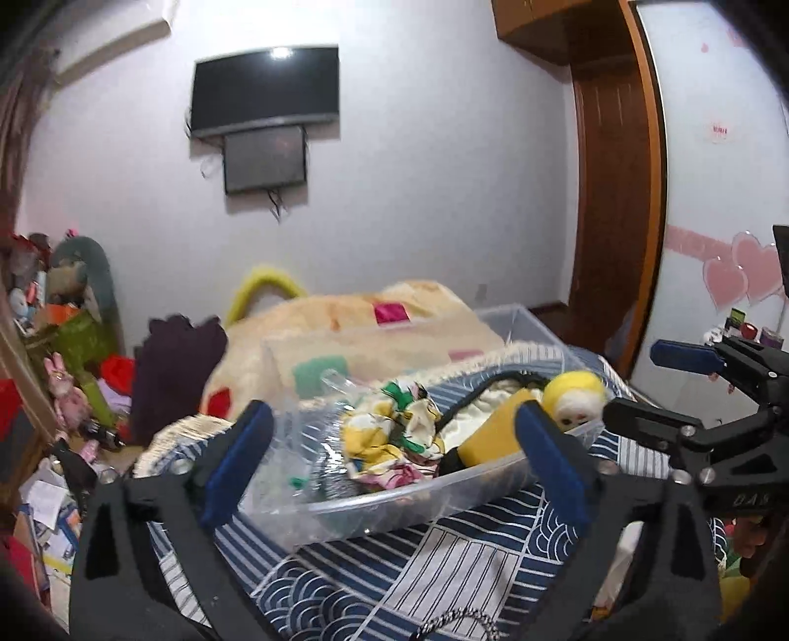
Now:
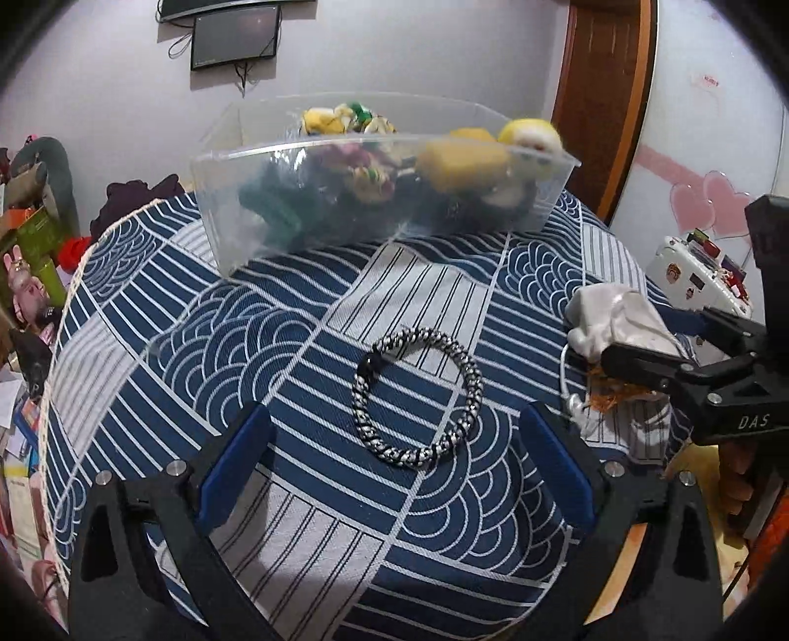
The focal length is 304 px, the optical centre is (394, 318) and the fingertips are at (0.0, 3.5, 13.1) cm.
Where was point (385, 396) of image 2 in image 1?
out of view
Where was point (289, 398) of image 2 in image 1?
out of view
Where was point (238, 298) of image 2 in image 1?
[308, 581]
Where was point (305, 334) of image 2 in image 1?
[368, 610]
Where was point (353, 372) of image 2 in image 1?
[406, 638]
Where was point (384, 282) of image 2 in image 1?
[429, 566]
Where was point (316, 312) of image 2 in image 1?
[375, 596]
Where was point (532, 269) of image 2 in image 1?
[563, 520]
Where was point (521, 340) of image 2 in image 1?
[541, 597]
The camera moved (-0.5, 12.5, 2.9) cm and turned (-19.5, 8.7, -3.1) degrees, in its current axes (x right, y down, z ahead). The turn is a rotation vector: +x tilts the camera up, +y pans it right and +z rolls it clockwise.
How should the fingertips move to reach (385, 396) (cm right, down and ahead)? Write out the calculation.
In image 1: out of view, so can't triangulate
Depth ≈ 12.9 cm
Right of the camera = (x - centre x) · depth / focal length = (385 - 394) · 12.9 / 304 = -0.4 cm
Down from the camera = (y - centre y) · depth / focal length = (396 - 318) · 12.9 / 304 = 3.3 cm
Offset = (right, down, depth) - fingertips = (-0.4, 3.3, 12.9) - (0.0, 3.5, 13.1) = (-0.4, -0.2, -0.2) cm
Between the fingers? yes
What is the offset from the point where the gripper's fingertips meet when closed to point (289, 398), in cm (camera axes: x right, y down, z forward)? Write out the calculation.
In image 1: out of view, so can't triangulate
Depth ≈ 12.3 cm
Right of the camera ≈ -4.6 cm
Down from the camera ≈ 3.5 cm
Offset = (right, down, depth) - fingertips = (-4.6, 3.5, 12.3) - (0.0, 3.5, 13.1) = (-4.6, 0.0, -0.8) cm
Between the fingers? maybe
